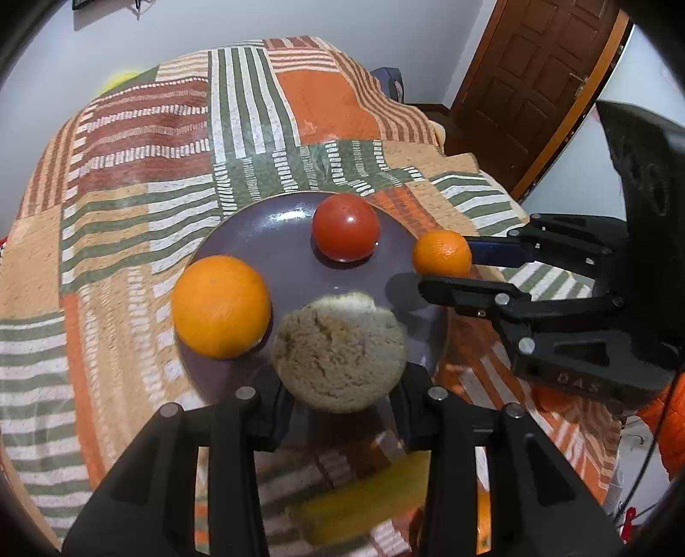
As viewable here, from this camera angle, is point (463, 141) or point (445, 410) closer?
point (445, 410)

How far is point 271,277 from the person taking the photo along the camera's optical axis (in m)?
0.186

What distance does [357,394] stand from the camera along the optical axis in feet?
0.265

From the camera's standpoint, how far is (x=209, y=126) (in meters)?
0.247

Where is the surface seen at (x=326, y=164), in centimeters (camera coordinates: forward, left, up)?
(28.7, 1.9, 13.0)

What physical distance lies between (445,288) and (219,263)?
0.408 feet

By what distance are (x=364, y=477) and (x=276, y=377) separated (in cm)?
10.3

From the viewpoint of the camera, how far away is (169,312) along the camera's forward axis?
16.4 cm

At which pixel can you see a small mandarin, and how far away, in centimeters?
(442, 253), 12.6 centimeters

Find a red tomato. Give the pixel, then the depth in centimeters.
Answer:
[345,234], 17.1 centimeters

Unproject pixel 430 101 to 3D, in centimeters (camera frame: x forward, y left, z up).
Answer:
(160.8, -66.3, 132.9)

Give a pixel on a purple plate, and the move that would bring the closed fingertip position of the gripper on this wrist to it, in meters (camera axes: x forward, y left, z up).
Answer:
(274,227), offset (0.069, 0.054, 0.073)

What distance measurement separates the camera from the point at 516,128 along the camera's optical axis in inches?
50.98

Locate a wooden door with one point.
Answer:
(527, 82)

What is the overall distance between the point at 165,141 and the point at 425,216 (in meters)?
0.299

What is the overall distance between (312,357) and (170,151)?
0.938 ft

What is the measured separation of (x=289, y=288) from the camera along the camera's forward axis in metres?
0.185

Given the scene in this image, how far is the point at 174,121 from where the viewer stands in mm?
229

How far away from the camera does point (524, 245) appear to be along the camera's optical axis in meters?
0.124

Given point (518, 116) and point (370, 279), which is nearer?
point (370, 279)

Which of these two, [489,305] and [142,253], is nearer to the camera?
[489,305]
